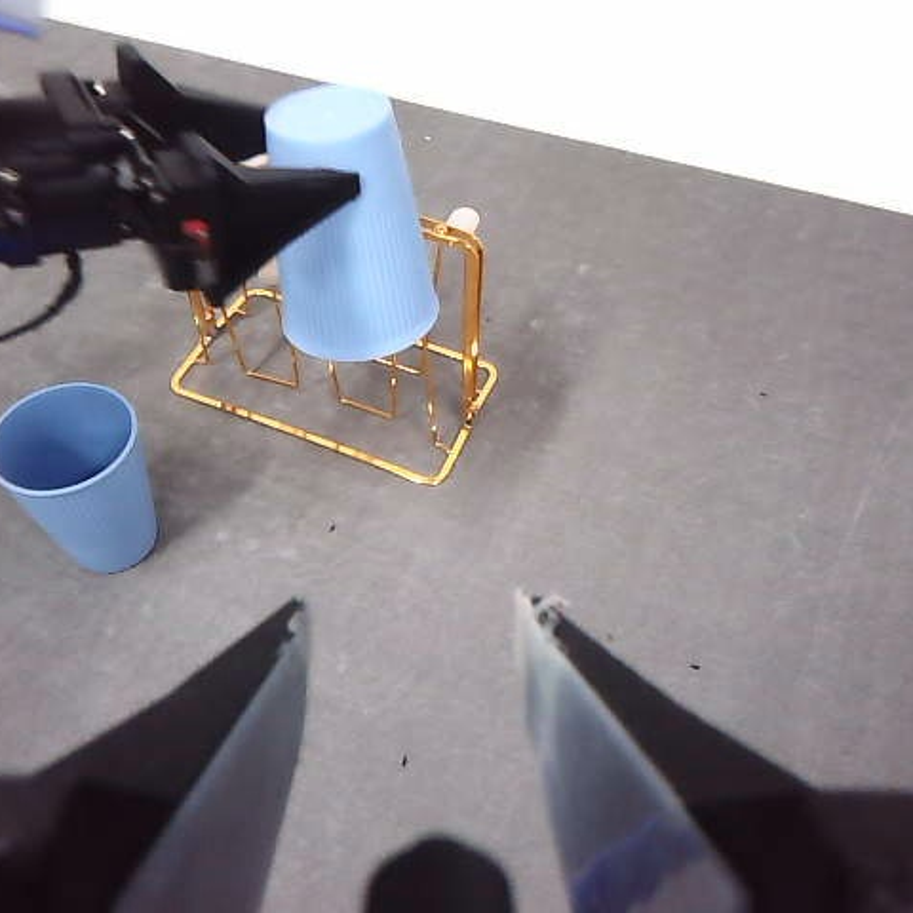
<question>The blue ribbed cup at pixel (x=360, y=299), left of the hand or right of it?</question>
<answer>Left.</answer>
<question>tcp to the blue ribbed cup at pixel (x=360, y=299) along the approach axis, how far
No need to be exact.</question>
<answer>13 in.</answer>
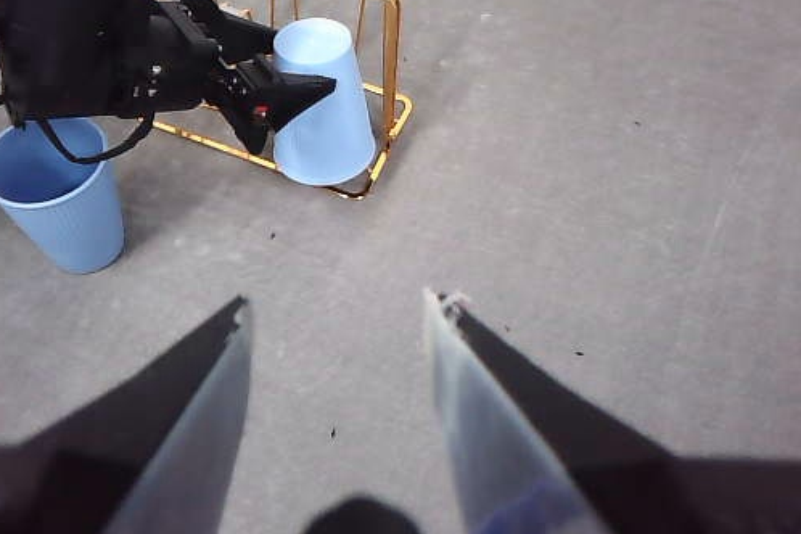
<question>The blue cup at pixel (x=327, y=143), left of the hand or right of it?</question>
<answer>Left.</answer>
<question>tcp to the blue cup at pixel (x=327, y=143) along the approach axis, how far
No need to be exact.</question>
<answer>16 in.</answer>
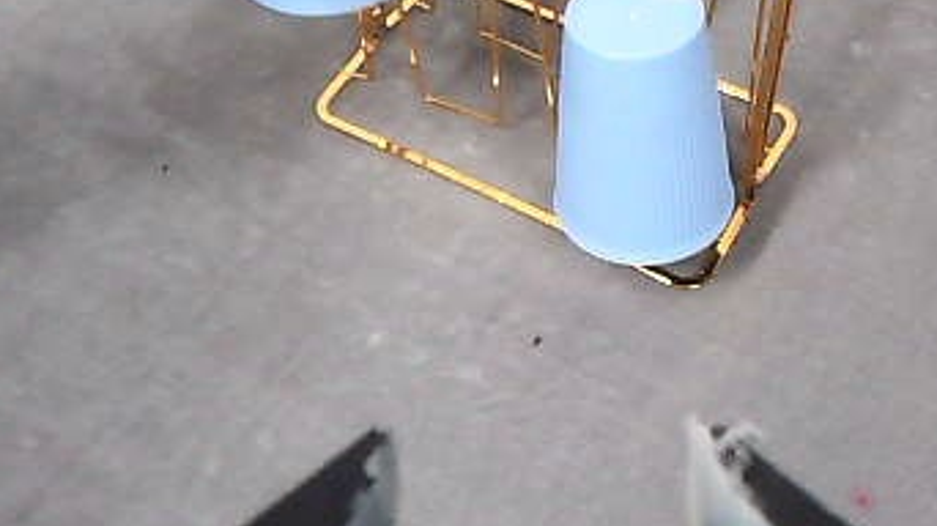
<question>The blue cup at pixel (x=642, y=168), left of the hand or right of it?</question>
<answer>Right.</answer>
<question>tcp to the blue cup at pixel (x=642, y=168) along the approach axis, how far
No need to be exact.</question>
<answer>15 in.</answer>
